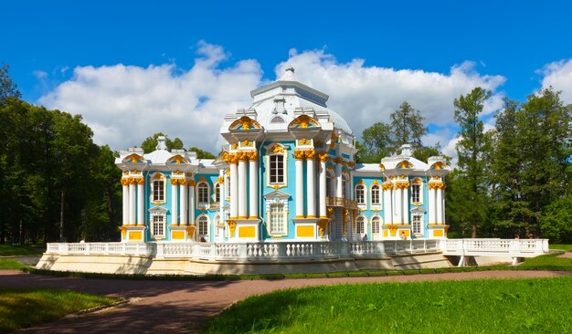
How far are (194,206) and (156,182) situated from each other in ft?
11.6

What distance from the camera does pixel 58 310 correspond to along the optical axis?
10594 millimetres

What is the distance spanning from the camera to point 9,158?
47.6 meters

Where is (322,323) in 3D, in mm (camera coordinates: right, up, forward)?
(537, -2331, 7488)

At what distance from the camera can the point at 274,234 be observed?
27.1 metres

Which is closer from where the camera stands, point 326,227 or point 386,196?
point 326,227

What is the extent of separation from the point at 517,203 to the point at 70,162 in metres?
39.9

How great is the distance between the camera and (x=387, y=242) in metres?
27.2

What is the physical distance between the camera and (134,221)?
1516 inches

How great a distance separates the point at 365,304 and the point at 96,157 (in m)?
47.7

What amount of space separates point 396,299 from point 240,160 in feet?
60.5

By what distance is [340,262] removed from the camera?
2141cm

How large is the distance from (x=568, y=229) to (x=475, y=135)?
1031cm

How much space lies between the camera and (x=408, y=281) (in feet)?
44.8

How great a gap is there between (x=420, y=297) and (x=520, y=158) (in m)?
37.0

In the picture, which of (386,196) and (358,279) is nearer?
(358,279)

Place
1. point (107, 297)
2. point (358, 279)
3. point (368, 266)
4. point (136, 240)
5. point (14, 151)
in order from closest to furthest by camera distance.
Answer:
point (107, 297), point (358, 279), point (368, 266), point (136, 240), point (14, 151)

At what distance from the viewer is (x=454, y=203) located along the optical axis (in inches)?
1715

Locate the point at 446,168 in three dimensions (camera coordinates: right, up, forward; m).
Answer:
(12.53, -0.11, 39.34)

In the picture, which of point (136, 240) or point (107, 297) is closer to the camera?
point (107, 297)

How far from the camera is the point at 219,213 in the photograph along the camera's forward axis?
39.9m

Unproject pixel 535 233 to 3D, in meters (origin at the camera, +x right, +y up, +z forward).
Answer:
(20.91, -5.54, 42.12)

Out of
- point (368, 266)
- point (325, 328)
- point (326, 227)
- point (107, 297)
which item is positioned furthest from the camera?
point (326, 227)
